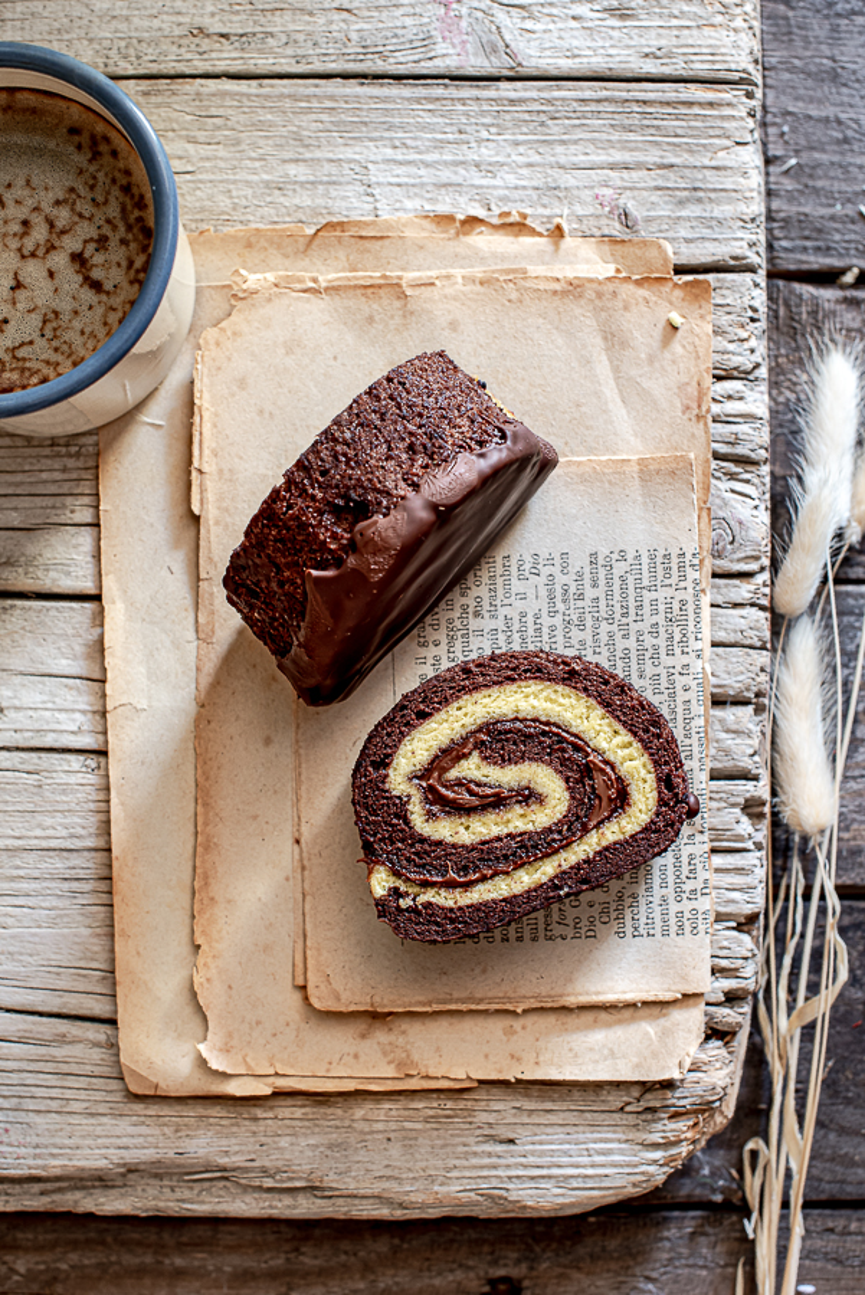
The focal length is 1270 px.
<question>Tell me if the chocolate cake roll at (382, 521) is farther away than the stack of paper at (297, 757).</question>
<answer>Nope.</answer>
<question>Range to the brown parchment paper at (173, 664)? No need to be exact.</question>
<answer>33 cm.</answer>
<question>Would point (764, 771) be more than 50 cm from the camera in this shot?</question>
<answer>Nope.</answer>
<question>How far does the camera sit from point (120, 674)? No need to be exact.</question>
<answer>33 cm.</answer>
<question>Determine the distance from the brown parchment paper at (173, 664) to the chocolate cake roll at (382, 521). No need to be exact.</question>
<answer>8 cm.</answer>
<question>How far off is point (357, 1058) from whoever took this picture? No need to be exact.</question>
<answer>33 cm.</answer>
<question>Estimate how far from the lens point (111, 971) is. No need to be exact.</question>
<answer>33 cm.</answer>
